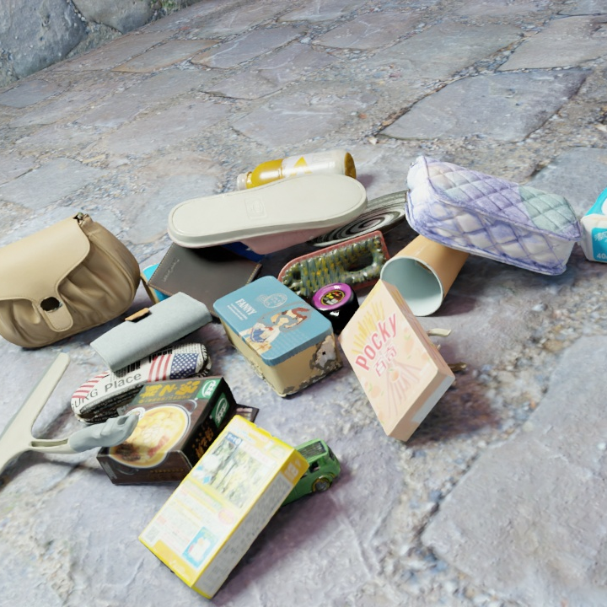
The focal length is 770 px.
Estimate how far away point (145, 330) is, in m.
0.90
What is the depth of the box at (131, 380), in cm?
88.5
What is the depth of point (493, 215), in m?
0.85
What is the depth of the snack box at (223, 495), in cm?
67.4
